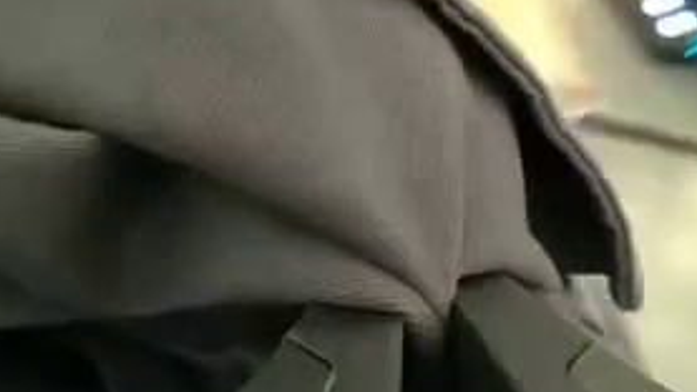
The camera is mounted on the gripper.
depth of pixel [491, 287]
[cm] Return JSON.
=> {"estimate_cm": 8.8}
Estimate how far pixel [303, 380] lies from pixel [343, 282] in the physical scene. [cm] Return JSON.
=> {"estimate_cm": 2.1}
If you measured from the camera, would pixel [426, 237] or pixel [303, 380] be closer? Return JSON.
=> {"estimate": "pixel [303, 380]"}
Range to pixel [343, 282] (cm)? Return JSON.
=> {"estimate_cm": 8.7}
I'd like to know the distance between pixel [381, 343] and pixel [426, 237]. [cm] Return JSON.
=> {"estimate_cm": 2.0}
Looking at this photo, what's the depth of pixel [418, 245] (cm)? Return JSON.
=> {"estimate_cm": 9.1}
